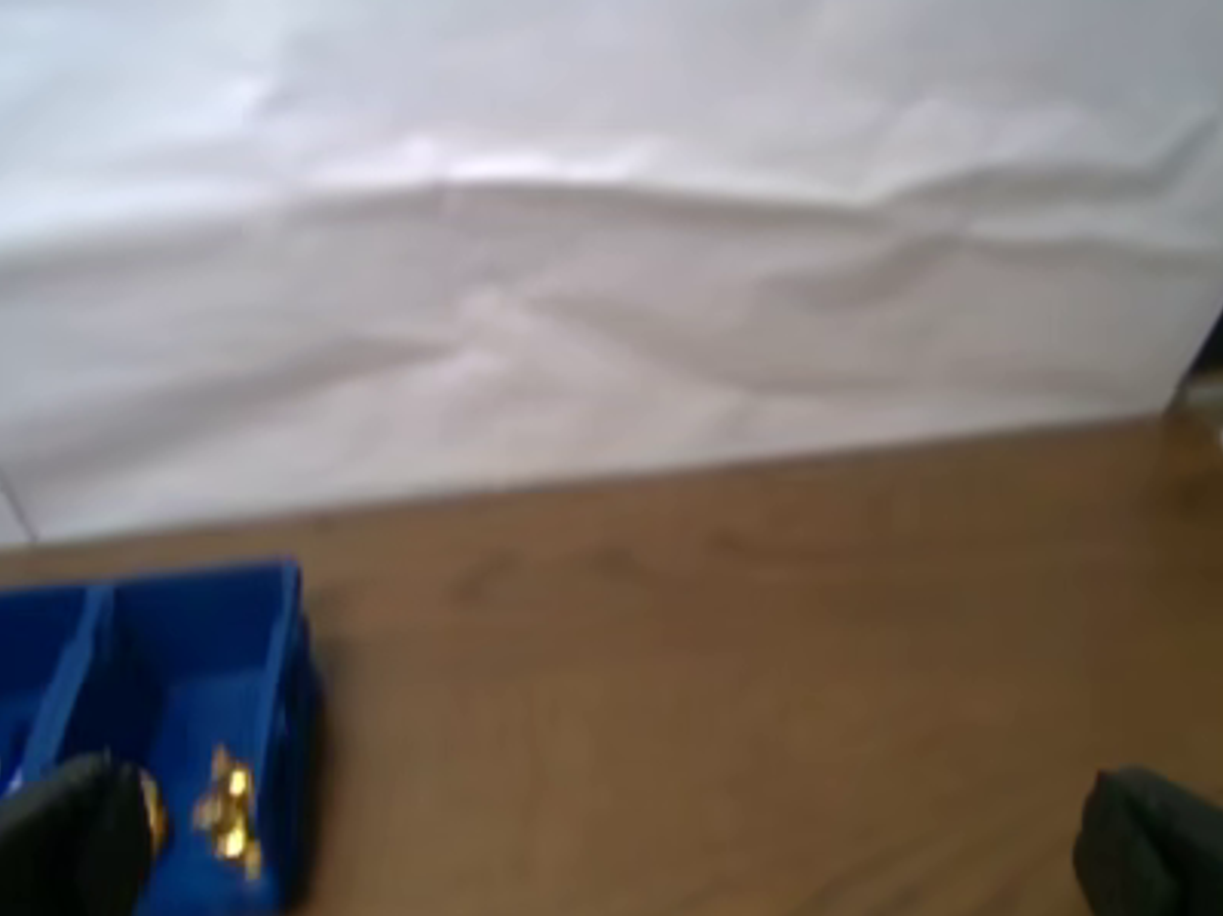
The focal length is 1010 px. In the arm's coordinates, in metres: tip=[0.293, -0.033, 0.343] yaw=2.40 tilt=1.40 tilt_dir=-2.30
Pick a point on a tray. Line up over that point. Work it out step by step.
Tray: pixel (277, 712)
Where the gripper would land: below the image
Error right in the image: about -0.166 m
Error up in the image: about 0.218 m
Image right, in the arm's axes = (cos(yaw), sin(yaw)) = (cos(2.40), sin(2.40)) = (-0.737, 0.675)
Image up, in the arm's axes = (-sin(yaw), cos(yaw)) = (-0.675, -0.737)
Move = error right * image right + error up * image up = -0.166 * (-0.737, 0.675) + 0.218 * (-0.675, -0.737) = (-0.025, -0.273) m
New position = tip + move = (0.293, -0.033) + (-0.025, -0.273) = (0.268, -0.306) m
Distance to move = sqrt((-0.025)^2 + (-0.273)^2) = 0.274 m
Lined up to begin with (within 0.02 m)? 0.274 >= 0.02, so no
